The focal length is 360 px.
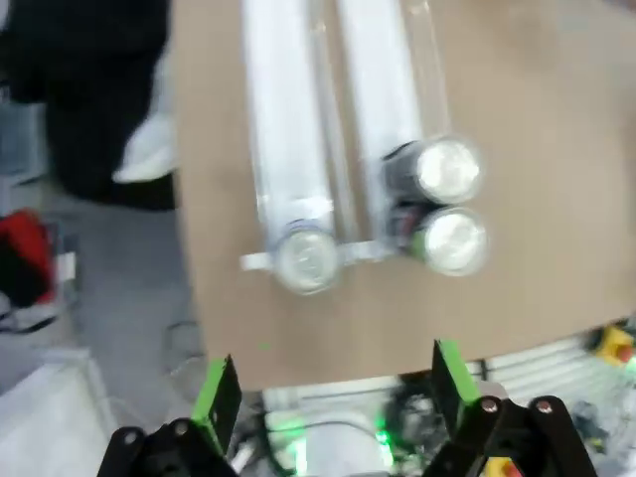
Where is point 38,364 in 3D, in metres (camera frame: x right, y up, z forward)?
(-1.378, -0.512, 1.278)

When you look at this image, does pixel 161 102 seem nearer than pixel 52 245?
Yes

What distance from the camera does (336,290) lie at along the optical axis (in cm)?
41.6

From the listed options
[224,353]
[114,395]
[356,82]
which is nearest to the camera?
[356,82]

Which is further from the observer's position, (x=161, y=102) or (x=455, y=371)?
(x=161, y=102)

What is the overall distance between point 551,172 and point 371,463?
50.3 centimetres

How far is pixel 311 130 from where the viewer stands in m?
0.382

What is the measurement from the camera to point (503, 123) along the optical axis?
407 mm

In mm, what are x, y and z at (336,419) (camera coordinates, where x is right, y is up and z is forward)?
(19, -274, 564)

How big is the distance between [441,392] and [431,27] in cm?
44.1

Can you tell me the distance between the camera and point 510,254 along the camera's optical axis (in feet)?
1.414

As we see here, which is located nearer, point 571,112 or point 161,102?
point 571,112

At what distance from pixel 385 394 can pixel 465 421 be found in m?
0.526

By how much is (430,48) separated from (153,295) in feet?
4.136

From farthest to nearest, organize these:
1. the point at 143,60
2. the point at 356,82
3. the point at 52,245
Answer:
1. the point at 52,245
2. the point at 143,60
3. the point at 356,82

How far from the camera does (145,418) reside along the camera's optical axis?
1.350 meters

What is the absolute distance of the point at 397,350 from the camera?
43.5 cm

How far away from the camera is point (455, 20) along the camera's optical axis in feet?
1.255

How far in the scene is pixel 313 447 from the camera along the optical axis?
20.91 inches

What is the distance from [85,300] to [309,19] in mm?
1400

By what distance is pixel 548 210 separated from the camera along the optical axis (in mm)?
428

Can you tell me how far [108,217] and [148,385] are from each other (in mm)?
710

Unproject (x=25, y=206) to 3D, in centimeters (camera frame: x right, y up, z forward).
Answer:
(-129.8, 22.2, 115.8)
